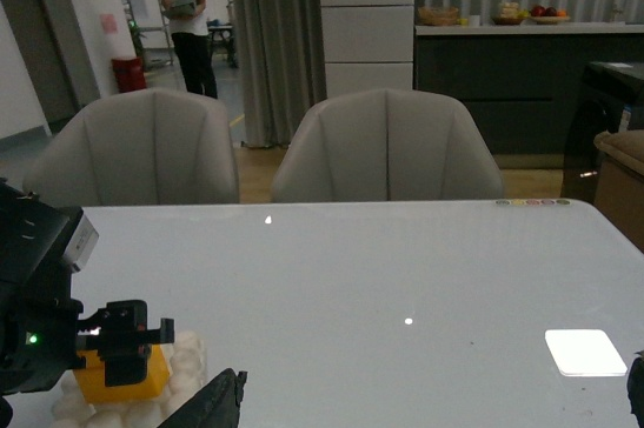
gripper aim correction toward the yellow block: 0.246 meters to the left / 0.214 meters down
the yellow block approach depth from the fingertips: 0.207 meters
